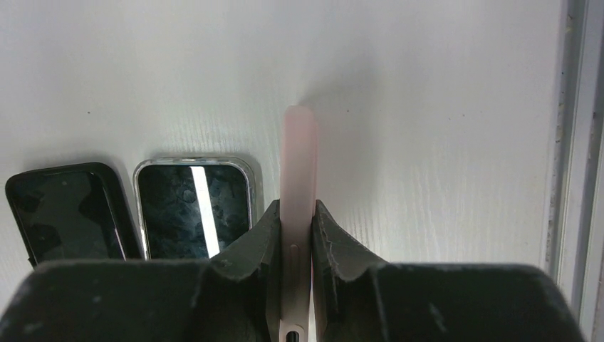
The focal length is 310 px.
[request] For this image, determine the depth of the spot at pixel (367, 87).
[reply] 6.7 inches
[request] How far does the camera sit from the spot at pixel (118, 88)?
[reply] 7.3 inches
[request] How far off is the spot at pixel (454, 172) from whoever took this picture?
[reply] 6.9 inches
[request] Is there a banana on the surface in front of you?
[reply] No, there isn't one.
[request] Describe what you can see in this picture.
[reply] A long, pale pinkish object is between the black gripper fingers over a light surface, with two dark-screened, phone-like devices side by side to the left and a metallic rail along the right edge.
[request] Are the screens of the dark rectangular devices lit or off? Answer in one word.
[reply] Off
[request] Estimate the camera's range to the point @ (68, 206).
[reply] 7.8 inches
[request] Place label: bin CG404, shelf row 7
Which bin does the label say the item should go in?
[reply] Bin CG404
